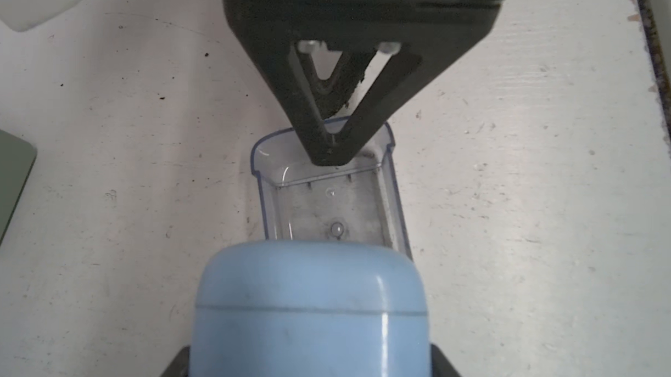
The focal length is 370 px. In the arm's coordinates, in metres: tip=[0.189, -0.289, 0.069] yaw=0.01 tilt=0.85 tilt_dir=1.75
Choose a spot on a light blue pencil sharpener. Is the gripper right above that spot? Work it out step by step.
Light blue pencil sharpener: at (306, 292)
Spot straight below the gripper: (289, 353)
Gap right in the picture ≈ 0.008 m
Gap up in the picture ≈ 0.013 m
Picture right, in the arm's axes = (cos(yaw), sin(yaw)) = (cos(0.01), sin(0.01)) = (1.000, 0.010)
Picture up, in the arm's axes = (-sin(yaw), cos(yaw)) = (-0.010, 1.000)
Move = gap right · picture right + gap up · picture up = 0.008 · (1.000, 0.010) + 0.013 · (-0.010, 1.000) = (0.008, 0.013) m
New position = tip + move = (0.189, -0.289) + (0.008, 0.013) = (0.197, -0.276) m
Distance to move = √(0.008² + 0.013²) = 0.015 m
Lined up (within 0.02 m)? 0.015 < 0.02, so yes
